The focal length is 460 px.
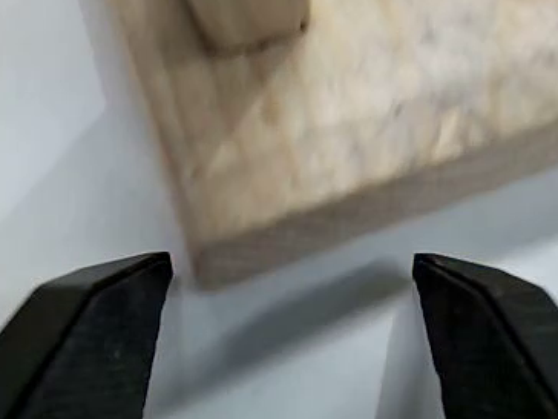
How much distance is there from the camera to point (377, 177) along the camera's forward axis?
0.083 metres

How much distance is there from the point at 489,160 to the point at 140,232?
78 millimetres

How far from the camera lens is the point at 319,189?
82 mm

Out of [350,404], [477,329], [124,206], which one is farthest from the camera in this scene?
[124,206]

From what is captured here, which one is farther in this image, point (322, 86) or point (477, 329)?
point (322, 86)

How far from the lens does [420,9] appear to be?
0.318ft

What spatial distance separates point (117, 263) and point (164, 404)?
32 millimetres

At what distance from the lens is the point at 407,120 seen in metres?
0.087

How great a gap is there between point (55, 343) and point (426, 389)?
0.226 feet

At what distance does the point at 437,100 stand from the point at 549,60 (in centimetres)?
2.4

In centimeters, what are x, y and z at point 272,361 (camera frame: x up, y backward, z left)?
(-3.2, -9.4, 0.1)

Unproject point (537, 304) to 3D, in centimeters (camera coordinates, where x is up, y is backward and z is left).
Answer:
(-1.4, -6.5, -3.7)

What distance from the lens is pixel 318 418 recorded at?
89 mm

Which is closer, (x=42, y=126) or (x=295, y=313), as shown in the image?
(x=295, y=313)

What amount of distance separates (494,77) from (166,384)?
0.088 metres

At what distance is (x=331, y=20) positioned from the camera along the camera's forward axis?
9.7 cm

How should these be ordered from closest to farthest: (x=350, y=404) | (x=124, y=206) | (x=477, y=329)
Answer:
(x=477, y=329)
(x=350, y=404)
(x=124, y=206)

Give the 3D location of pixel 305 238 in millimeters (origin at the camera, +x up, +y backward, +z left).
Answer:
(-6, -91, -5)

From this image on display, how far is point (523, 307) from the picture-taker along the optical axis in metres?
0.064

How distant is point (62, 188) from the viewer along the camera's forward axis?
116 mm

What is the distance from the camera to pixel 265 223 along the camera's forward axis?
0.081 meters

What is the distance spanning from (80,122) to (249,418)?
87 millimetres

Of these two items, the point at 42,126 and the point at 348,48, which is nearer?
the point at 348,48
